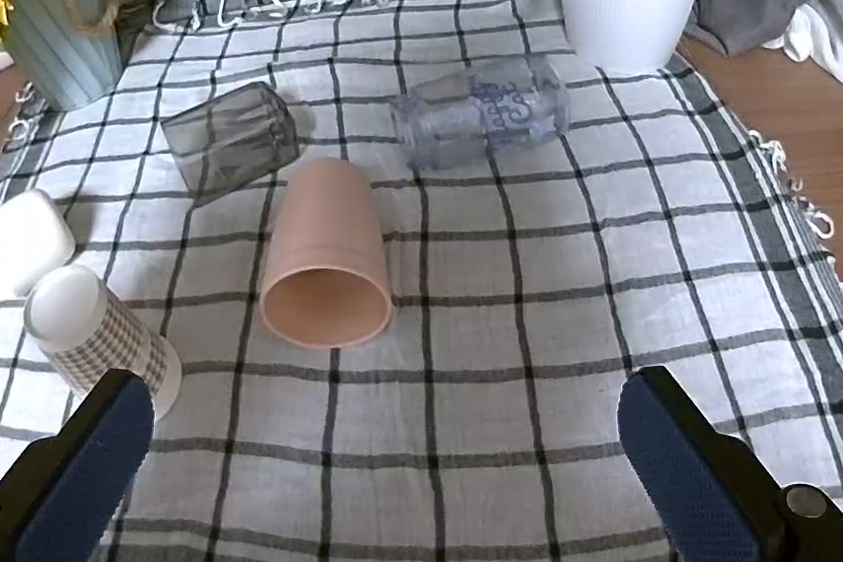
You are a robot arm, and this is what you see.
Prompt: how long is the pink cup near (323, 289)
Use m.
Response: Approx. 0.123 m.

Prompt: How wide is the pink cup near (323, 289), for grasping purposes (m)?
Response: Approx. 0.068 m.

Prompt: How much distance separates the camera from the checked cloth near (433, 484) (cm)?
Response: Approx. 30.2 cm.

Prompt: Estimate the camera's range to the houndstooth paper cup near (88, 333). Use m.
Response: Approx. 0.290 m.

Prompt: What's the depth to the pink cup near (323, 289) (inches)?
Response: Approx. 15.0 in.

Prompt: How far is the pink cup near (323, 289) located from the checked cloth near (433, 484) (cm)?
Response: Approx. 14.1 cm.

